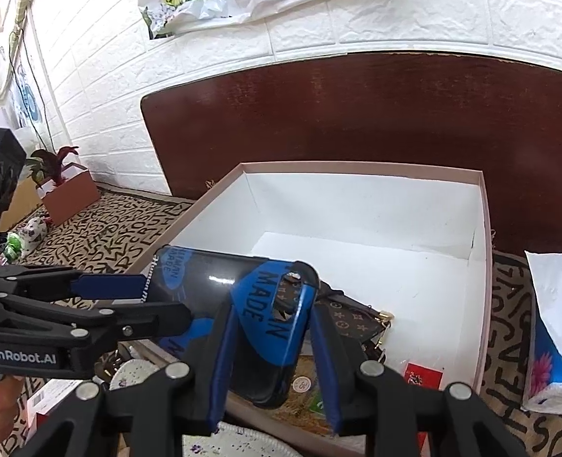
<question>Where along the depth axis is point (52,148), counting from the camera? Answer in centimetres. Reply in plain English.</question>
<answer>About 110.9 centimetres from the camera.</answer>
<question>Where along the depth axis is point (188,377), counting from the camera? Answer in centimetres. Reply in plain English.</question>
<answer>About 7.3 centimetres from the camera.</answer>
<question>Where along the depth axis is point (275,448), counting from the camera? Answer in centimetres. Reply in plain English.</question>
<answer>About 16.7 centimetres from the camera.</answer>
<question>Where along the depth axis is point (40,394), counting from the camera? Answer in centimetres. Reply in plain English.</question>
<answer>About 24.7 centimetres from the camera.</answer>
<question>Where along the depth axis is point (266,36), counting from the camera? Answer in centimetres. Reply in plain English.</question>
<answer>About 37.8 centimetres from the camera.</answer>
